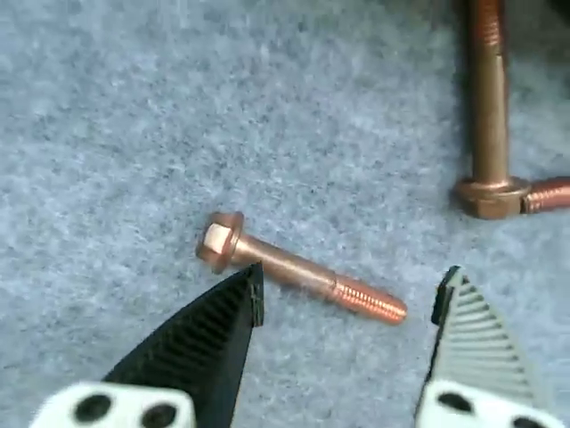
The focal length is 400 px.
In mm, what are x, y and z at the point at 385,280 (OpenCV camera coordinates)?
(36, 24, 136)

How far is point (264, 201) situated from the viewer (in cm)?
12.4

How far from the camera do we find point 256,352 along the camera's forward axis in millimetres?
146

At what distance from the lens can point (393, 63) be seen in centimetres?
11.1

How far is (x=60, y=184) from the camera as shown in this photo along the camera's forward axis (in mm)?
121

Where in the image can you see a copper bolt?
(294, 272)

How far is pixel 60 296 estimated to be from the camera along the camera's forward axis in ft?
0.44

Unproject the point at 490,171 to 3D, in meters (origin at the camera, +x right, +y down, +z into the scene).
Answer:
(0.059, -0.011, 0.114)

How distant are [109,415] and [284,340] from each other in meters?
0.08

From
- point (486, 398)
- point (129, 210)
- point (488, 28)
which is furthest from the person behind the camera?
point (129, 210)

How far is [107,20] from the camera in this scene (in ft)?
0.34

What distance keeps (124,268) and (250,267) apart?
0.04 meters

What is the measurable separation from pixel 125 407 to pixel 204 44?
0.286ft

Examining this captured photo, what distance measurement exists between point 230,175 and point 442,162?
6.4cm

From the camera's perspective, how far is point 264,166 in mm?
120

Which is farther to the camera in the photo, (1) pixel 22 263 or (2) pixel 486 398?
(1) pixel 22 263

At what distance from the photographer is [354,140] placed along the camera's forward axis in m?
0.12

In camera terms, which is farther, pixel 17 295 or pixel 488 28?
pixel 17 295
